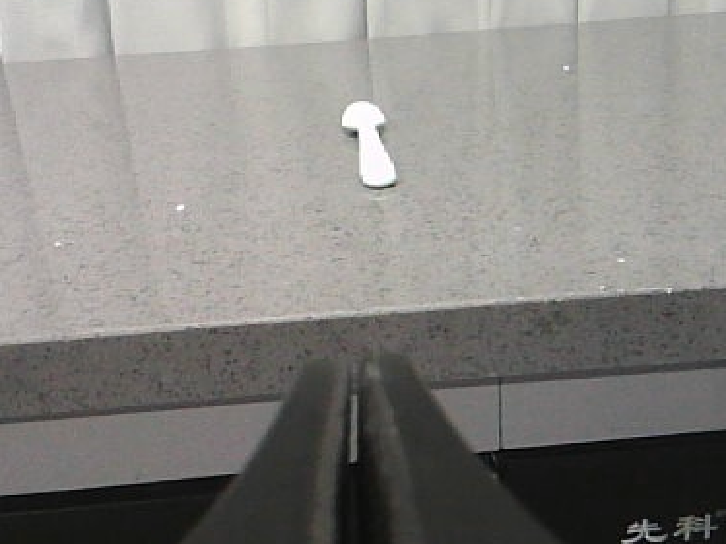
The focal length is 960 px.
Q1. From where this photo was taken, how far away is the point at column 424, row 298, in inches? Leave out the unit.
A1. 17.9

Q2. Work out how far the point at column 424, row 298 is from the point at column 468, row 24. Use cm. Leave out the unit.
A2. 66.0

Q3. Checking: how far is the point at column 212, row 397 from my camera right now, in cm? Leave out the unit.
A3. 46.1

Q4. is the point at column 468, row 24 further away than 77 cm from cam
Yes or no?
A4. yes

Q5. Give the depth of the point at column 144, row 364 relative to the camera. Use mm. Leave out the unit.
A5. 451

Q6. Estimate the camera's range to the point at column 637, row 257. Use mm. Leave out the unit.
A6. 481

